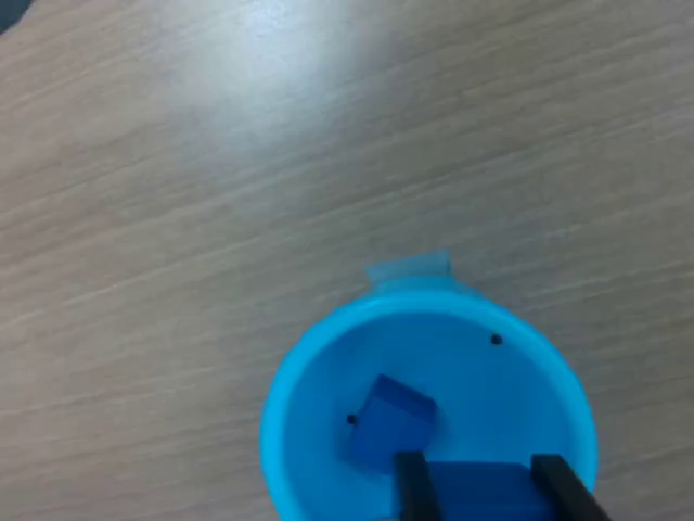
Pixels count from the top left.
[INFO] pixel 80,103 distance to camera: 27.2 centimeters
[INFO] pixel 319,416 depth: 24.7 centimeters
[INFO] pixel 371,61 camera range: 25.5 centimeters
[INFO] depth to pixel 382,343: 26.4 centimeters
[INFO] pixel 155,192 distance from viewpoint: 27.4 centimeters
